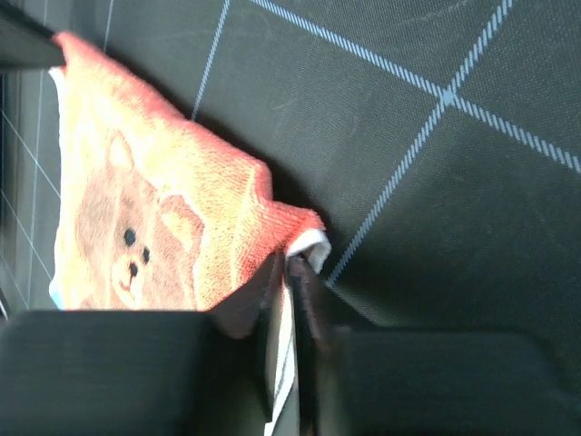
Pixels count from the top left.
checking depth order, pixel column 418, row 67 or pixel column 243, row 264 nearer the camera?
pixel column 418, row 67
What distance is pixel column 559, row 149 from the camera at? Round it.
9 cm
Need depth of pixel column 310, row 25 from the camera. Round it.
13 cm
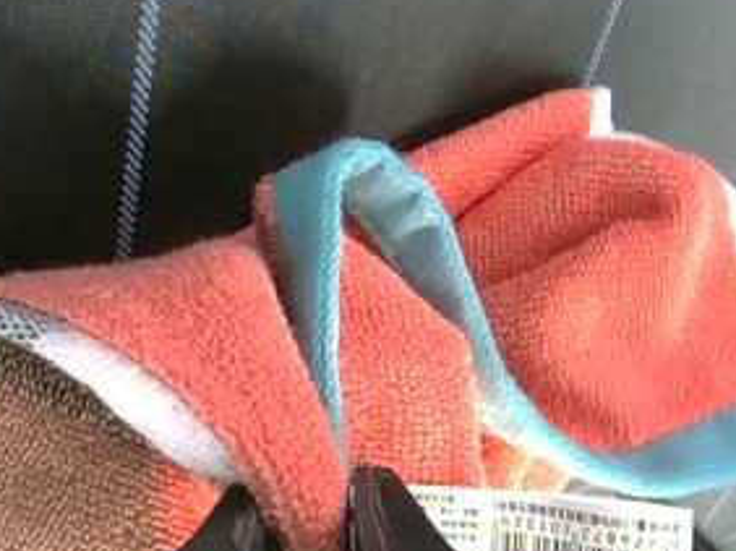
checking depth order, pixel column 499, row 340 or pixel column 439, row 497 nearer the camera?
pixel column 439, row 497
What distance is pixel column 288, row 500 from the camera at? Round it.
12 cm
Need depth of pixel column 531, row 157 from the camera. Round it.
21 cm
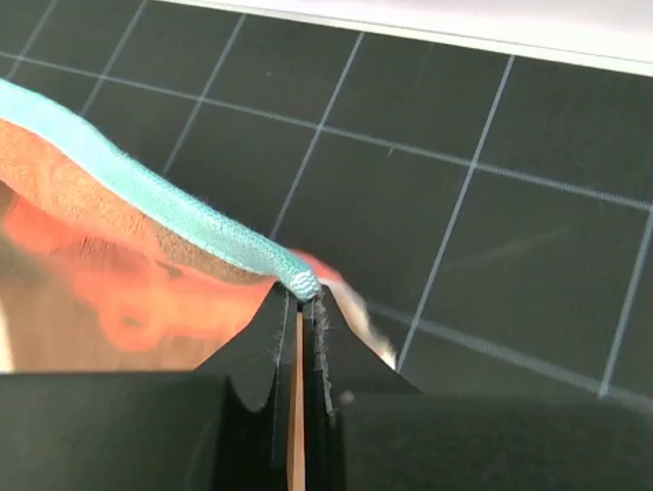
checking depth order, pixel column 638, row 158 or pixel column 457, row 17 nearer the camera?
pixel column 638, row 158
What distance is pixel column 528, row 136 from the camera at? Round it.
34 cm
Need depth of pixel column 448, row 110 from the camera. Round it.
36 cm
